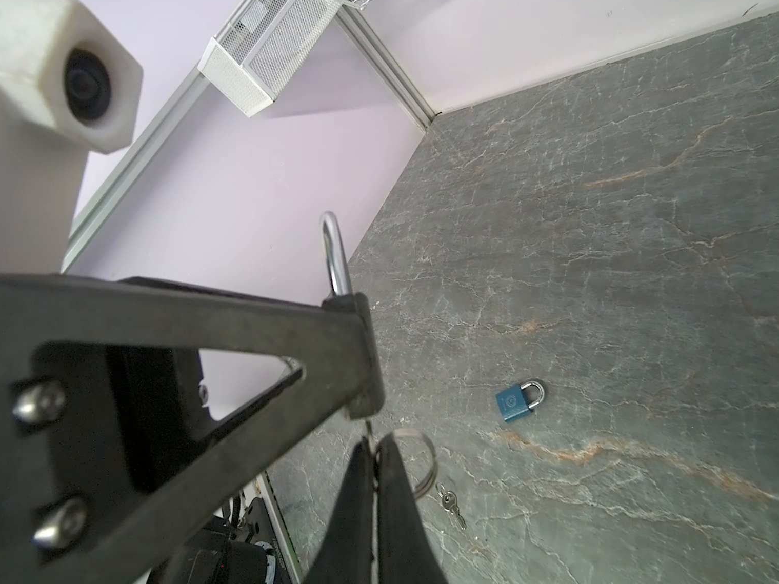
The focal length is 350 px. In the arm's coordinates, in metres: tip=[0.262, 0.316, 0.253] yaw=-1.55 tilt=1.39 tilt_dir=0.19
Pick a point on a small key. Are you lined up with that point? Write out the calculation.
Small key: pixel (447, 497)
Going straight down, the gripper lands at: (369, 462)
Error right in the image ≈ -0.128 m (measured parallel to the ground, though from here the point appears right of the landing spot)
Error up in the image ≈ 0.069 m (measured parallel to the ground, though from here the point appears below the landing spot)
Image right, in the arm's axes = (cos(yaw), sin(yaw)) = (cos(-1.55), sin(-1.55)) = (0.021, -1.000)
Image up, in the arm's axes = (-sin(yaw), cos(yaw)) = (1.000, 0.021)
Move = error right × image right + error up × image up = -0.128 × (0.021, -1.000) + 0.069 × (1.000, 0.021) = (0.066, 0.129) m
Goal = tip + move = (0.262, 0.316) + (0.066, 0.129) = (0.328, 0.445) m
Length of the move = √(0.066² + 0.129²) = 0.145 m
Lined up (within 0.02 m)? 0.145 ≥ 0.02, so no
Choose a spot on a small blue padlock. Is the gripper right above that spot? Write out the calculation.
Small blue padlock: pixel (516, 407)
Going straight down, the gripper lands at: (369, 462)
Error right in the image ≈ -0.038 m (measured parallel to the ground, though from here the point appears right of the landing spot)
Error up in the image ≈ 0.114 m
Image right, in the arm's axes = (cos(yaw), sin(yaw)) = (cos(-1.55), sin(-1.55)) = (0.021, -1.000)
Image up, in the arm's axes = (-sin(yaw), cos(yaw)) = (1.000, 0.021)
Move = error right × image right + error up × image up = -0.038 × (0.021, -1.000) + 0.114 × (1.000, 0.021) = (0.113, 0.040) m
Goal = tip + move = (0.262, 0.316) + (0.113, 0.040) = (0.375, 0.356) m
Length of the move = √(0.113² + 0.040²) = 0.120 m
Lined up (within 0.02 m)? 0.120 ≥ 0.02, so no
